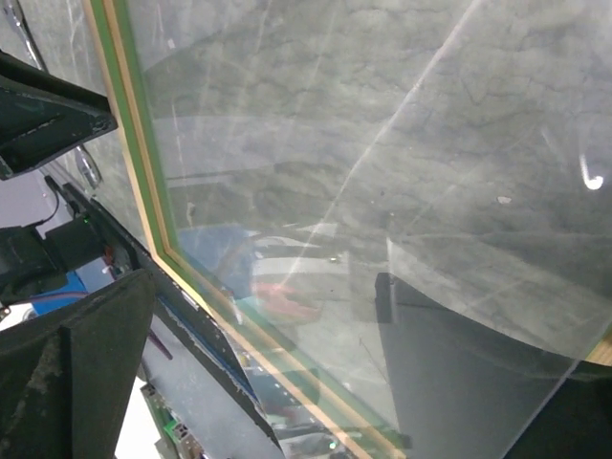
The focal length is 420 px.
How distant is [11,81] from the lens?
0.25 m

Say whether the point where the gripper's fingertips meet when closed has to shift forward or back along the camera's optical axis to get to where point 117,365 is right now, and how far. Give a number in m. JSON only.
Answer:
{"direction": "back", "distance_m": 0.040}

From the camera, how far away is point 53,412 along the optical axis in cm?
7.8

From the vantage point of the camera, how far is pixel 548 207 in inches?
5.37

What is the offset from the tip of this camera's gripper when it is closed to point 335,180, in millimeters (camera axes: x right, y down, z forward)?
(29, -41, 50)

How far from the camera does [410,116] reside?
0.509 ft

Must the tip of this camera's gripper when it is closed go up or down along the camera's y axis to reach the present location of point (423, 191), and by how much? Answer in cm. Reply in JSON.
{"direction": "up", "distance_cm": 3.3}

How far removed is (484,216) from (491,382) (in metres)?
0.10

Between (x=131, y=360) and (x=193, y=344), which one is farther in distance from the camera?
(x=193, y=344)

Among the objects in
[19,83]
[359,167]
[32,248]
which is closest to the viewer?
[359,167]

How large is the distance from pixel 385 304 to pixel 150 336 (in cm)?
60.0

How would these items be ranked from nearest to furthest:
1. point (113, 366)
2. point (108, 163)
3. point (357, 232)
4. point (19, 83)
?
point (113, 366)
point (357, 232)
point (19, 83)
point (108, 163)

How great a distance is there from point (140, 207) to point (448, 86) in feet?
0.96

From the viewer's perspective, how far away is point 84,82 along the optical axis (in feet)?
1.21

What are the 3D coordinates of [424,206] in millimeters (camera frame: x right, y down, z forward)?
(47, -9, 169)

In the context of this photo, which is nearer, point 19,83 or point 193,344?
point 19,83

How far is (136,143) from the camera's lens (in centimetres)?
32.2

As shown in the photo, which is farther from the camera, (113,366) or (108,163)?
(108,163)

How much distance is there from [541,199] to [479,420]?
90 mm

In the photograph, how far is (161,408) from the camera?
89.4cm

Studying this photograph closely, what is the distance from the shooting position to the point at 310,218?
8.86 inches

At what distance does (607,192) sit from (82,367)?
146mm

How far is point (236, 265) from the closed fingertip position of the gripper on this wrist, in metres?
0.17

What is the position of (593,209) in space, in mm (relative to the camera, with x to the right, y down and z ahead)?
(85, -6, 128)

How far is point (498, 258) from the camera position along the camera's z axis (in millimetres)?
157

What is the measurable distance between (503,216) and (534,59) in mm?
52

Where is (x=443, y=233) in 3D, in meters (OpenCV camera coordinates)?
(0.054, 0.002, 0.169)
